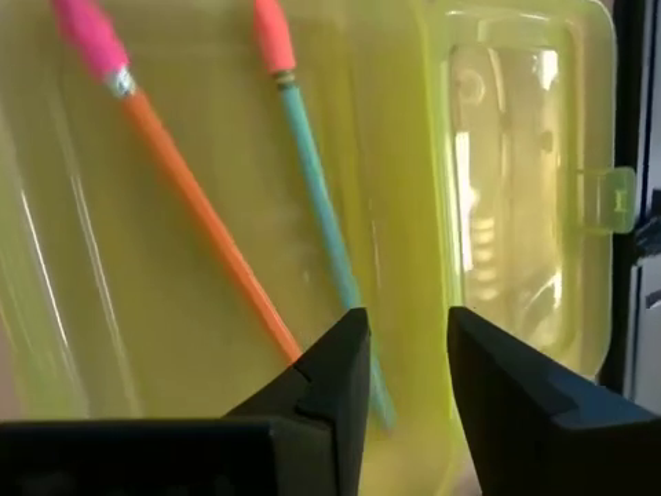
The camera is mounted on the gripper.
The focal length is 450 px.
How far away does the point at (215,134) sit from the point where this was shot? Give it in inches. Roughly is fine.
6 inches.
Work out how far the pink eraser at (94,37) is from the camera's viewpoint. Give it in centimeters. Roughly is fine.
13 centimeters.
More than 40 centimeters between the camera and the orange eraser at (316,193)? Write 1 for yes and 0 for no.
0
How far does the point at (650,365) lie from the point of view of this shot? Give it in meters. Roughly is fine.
0.31 meters.
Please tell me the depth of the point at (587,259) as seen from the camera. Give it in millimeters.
273 millimeters.
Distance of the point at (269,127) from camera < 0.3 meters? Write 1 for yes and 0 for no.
1
